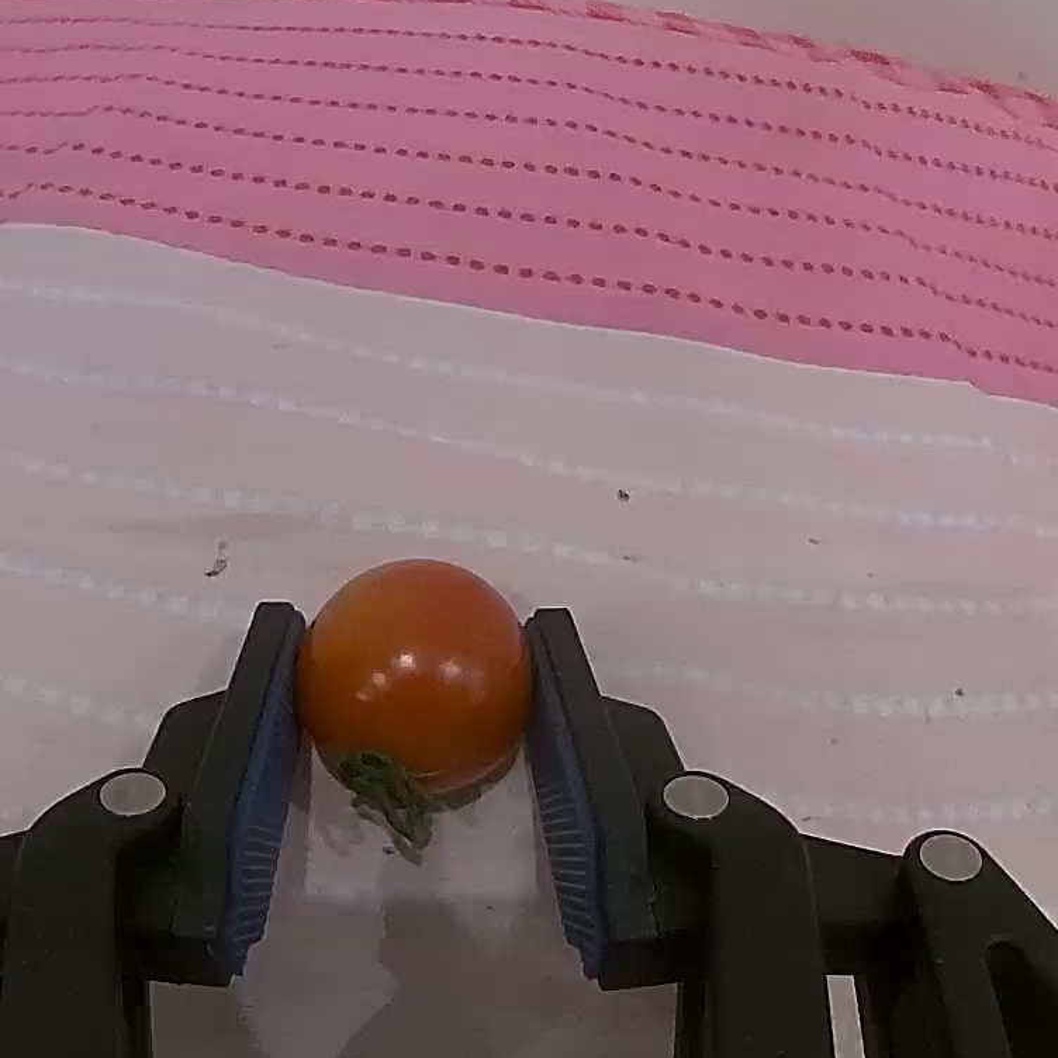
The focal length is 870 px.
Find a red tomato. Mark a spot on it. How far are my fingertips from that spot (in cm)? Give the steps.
Where the fingertips would meet: at (418, 643), depth ≈ 12.9 cm
Red tomato: at (414, 674), depth ≈ 10.1 cm
Forward = object depth - fingertip depth = 10.1 - 12.9 = -2.8 cm
Right of the fingertips ≈ -0.1 cm
Down from the fingertips ≈ -0.4 cm
Distance = √(forward² + right² + down²) = √((-2.8)² + (-0.1)² + (-0.4)²) = 2.8 cm
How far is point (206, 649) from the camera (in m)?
0.127
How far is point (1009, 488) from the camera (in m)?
0.157
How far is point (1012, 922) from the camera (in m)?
0.053
